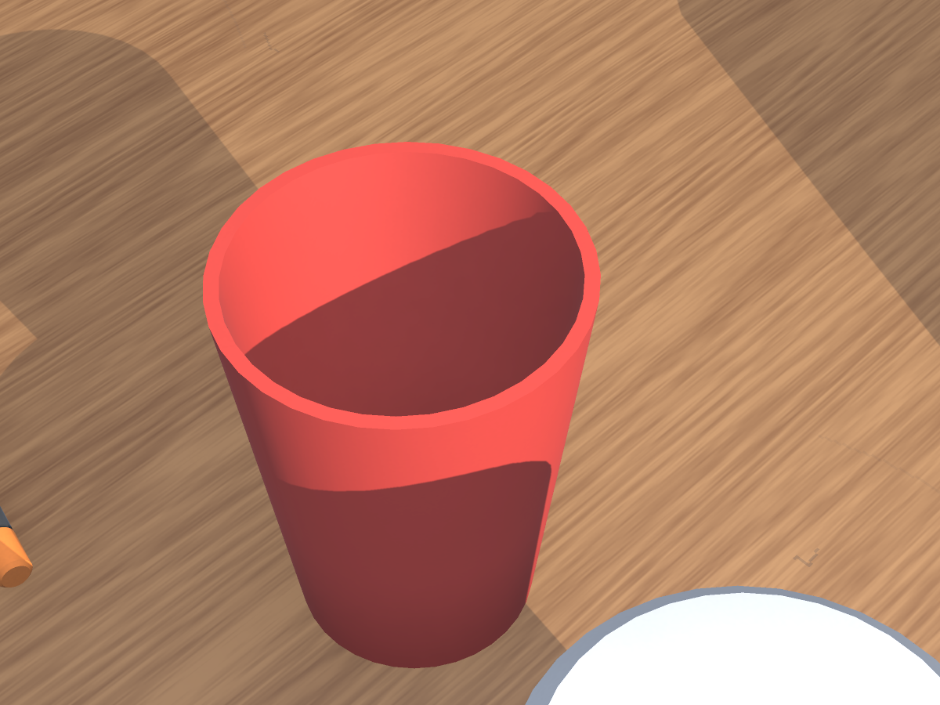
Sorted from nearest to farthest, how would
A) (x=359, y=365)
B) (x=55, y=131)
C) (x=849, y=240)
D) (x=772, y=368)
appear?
(x=359, y=365), (x=772, y=368), (x=849, y=240), (x=55, y=131)

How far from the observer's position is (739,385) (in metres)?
0.45

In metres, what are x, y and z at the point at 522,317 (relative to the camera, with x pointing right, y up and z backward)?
(0.011, 0.007, -0.385)

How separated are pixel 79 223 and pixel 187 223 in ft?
0.10

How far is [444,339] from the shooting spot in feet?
1.32

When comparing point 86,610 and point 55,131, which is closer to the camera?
point 86,610

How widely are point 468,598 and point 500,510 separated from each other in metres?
0.03

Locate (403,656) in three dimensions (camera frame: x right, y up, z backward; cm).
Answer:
(-1.4, -6.5, -39.7)

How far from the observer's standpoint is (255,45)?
1.780 feet

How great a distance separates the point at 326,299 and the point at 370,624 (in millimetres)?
69

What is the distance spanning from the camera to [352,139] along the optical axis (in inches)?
20.28

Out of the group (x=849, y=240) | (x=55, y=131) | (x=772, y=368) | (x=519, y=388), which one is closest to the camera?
(x=519, y=388)

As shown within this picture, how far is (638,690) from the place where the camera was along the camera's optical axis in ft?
0.89

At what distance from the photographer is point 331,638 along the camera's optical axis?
16.01 inches

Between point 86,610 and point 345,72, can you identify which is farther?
point 345,72

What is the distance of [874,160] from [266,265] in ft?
0.68

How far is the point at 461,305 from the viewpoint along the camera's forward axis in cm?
39.4

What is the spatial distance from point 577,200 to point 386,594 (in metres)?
0.16

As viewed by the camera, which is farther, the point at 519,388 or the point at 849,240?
the point at 849,240

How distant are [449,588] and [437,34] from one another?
222 millimetres

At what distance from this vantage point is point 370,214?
37.9 centimetres

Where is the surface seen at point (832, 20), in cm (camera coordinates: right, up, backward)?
(10.7, 9.8, -54.8)

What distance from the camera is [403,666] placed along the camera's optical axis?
1.316 ft
